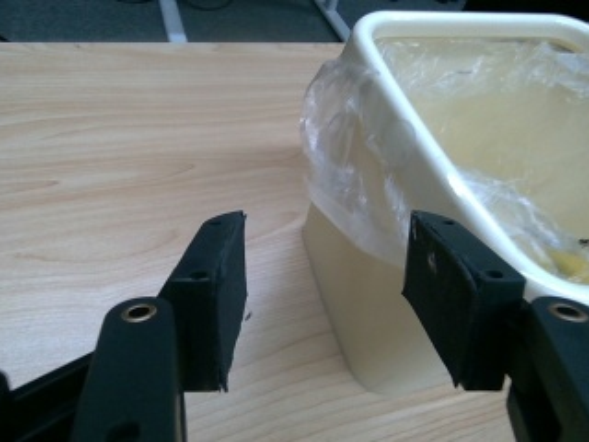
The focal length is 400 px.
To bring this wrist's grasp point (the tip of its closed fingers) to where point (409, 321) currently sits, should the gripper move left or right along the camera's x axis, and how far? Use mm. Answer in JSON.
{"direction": "right", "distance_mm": 47}

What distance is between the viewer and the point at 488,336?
0.075 meters

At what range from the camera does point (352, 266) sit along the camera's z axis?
22.9 cm

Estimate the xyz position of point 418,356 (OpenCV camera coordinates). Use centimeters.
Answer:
(6.2, 6.8, 20.0)

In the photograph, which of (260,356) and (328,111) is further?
(260,356)

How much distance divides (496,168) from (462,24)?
0.327 ft

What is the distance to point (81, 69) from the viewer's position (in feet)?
1.171

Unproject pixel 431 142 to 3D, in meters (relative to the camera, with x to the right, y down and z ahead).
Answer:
(0.050, -0.028, 0.146)

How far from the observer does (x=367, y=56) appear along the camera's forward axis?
170 millimetres

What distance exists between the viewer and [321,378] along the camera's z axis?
24.1cm

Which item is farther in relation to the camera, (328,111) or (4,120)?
(4,120)

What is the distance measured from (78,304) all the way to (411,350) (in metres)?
0.191

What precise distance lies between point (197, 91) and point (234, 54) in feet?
0.254

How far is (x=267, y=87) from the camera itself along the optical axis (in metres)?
0.400

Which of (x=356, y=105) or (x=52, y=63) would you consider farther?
(x=52, y=63)

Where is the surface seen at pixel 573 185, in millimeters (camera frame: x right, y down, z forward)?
(159, -20, 229)

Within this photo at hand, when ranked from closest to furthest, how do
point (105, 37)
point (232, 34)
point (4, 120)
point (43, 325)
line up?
point (43, 325), point (4, 120), point (105, 37), point (232, 34)

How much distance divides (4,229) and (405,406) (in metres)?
0.276

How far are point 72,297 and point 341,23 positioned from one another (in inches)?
72.70

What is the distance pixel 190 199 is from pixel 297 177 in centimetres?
9.1

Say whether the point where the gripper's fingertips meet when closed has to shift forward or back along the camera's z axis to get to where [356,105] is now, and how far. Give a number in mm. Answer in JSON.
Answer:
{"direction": "forward", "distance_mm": 50}

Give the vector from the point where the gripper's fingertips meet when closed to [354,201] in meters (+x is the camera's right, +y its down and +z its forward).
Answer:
(0.017, -0.015, 0.050)

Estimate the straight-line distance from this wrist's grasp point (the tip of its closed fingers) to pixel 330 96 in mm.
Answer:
82

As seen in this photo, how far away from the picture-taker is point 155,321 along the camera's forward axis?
0.213ft

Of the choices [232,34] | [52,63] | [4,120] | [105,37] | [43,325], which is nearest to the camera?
[43,325]

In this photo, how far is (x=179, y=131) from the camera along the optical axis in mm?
338

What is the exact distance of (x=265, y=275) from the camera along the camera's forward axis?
0.901ft
